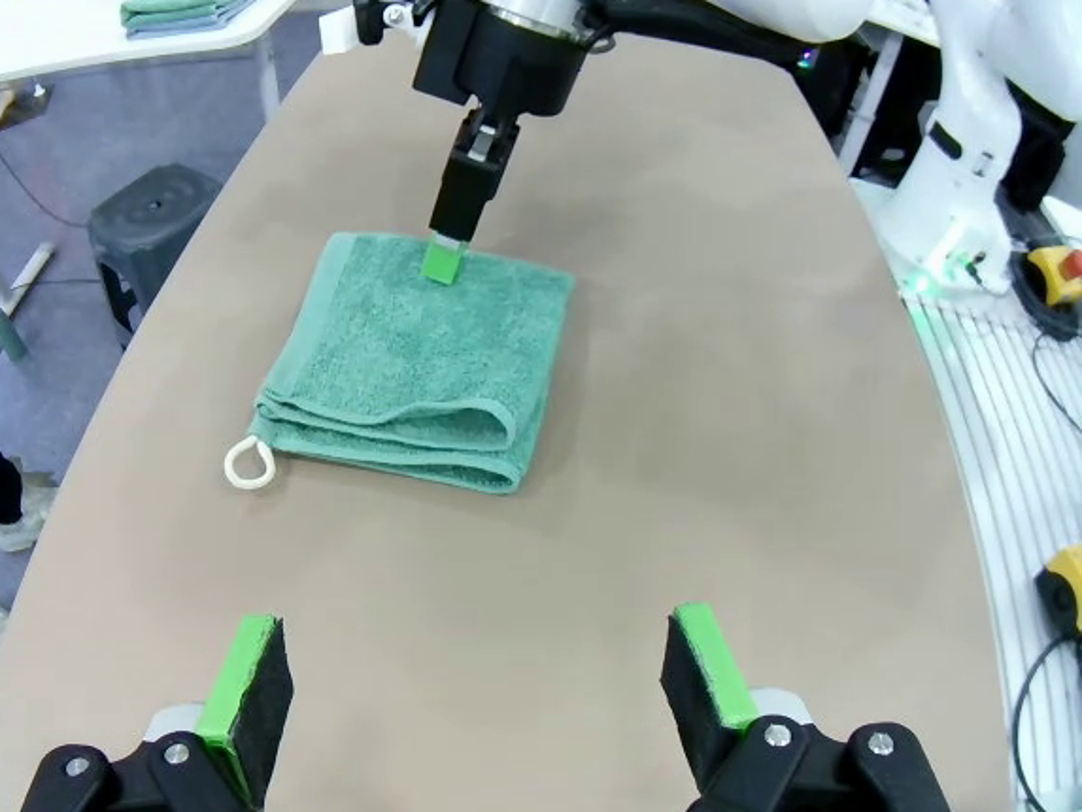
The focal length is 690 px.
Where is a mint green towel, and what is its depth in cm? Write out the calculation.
Position in the image: (408, 374)
Opposite edges: (293, 333), (546, 386)
Apparent size = sqrt((546 - 293)^2 + (386 - 333)^2) = 258 px
Physical size: about 17.0 cm
Distance = focal length * physical size / apparent size = 690 * 17.0 / 258 = 45.5 cm
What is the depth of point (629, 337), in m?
0.453
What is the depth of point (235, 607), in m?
0.335
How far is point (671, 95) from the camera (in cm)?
67.6
